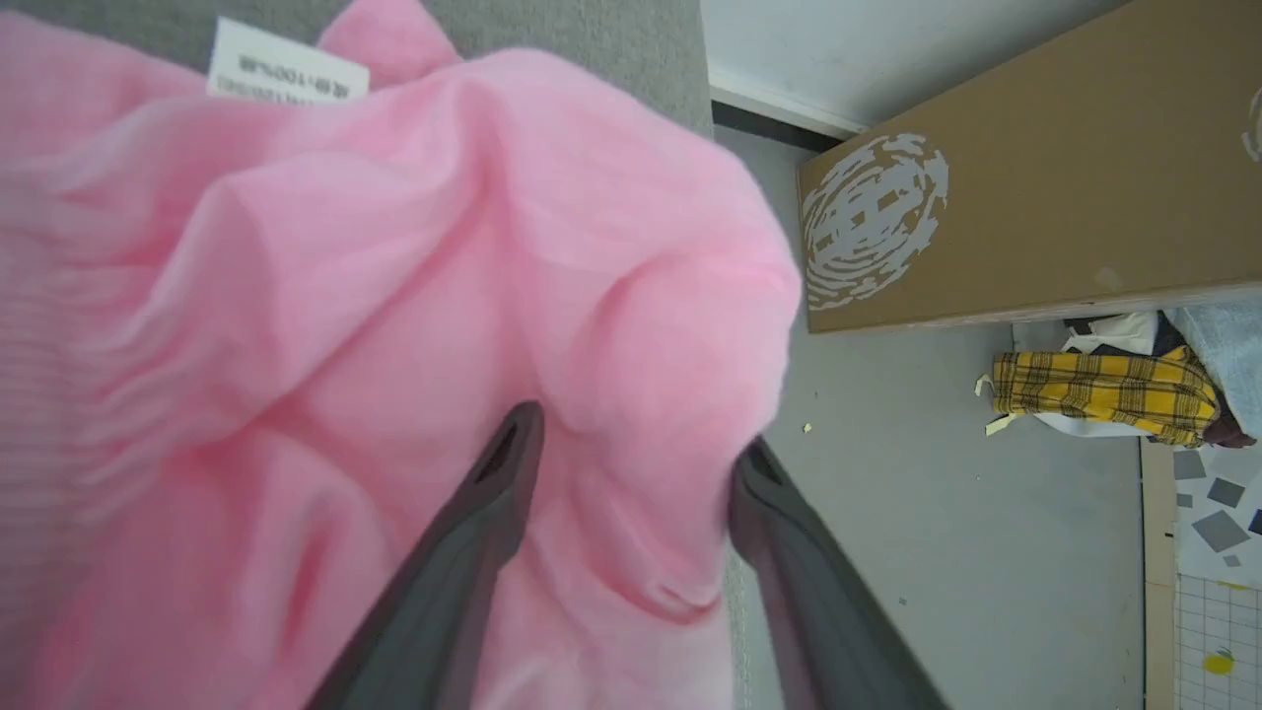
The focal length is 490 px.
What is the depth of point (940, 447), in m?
0.76
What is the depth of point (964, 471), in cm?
77.6
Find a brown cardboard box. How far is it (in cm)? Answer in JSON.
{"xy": [1034, 178], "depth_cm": 42.3}
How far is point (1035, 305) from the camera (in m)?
0.43
